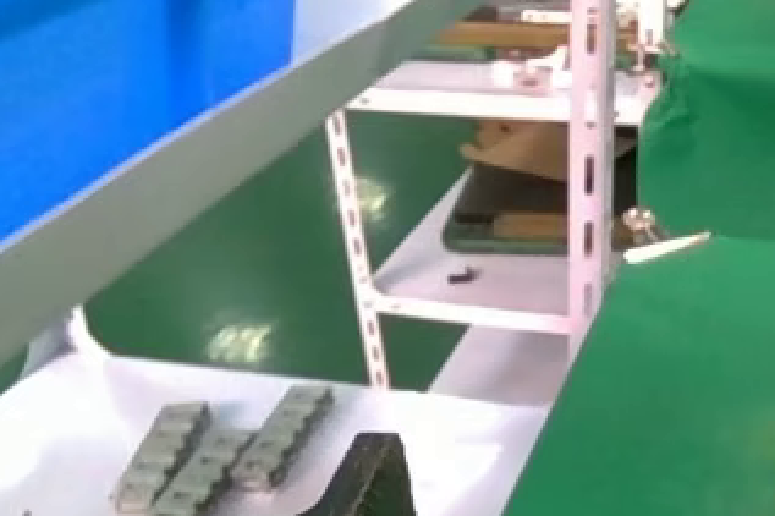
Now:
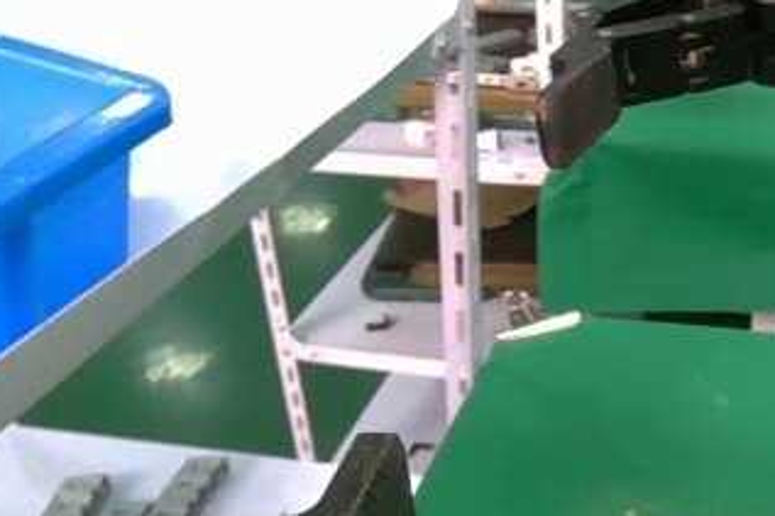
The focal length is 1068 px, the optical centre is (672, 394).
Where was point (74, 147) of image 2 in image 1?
out of view
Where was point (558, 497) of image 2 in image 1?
[710, 416]
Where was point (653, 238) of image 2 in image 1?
[759, 176]
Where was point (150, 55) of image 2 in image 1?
out of view
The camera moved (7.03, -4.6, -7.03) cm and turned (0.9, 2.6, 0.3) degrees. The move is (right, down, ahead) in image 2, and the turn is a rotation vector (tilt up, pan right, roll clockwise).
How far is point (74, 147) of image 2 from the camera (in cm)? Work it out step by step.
Match in image 1: out of view, so can't triangulate
Estimated depth ≈ 33.4 cm
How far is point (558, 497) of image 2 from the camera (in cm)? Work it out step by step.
Match in image 1: (710, 416)
Lens distortion: small
With the camera's turn undone = (710, 416) rotated by (-0.9, -2.6, -0.3) degrees = (662, 433)
Parallax in x = 662 − 558 = 104 px
Pixels from centre = 662 − 672 = -10 px
Depth = (focal length × move right − pixels from centre × move ahead) ÷ parallax = (1068 × 7.03 − (-10) × (-7.03)) ÷ 104 = (7508.04 − 70.3) ÷ 104 = 7437.74 ÷ 104 = 71.5 cm
